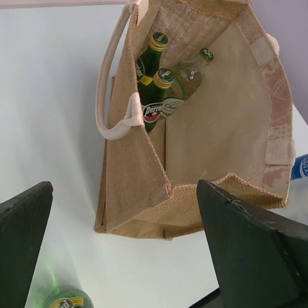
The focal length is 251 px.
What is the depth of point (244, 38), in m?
0.384
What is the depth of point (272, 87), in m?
0.364
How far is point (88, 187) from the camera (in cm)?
45.6
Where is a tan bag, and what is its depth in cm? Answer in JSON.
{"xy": [221, 147], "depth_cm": 42.1}
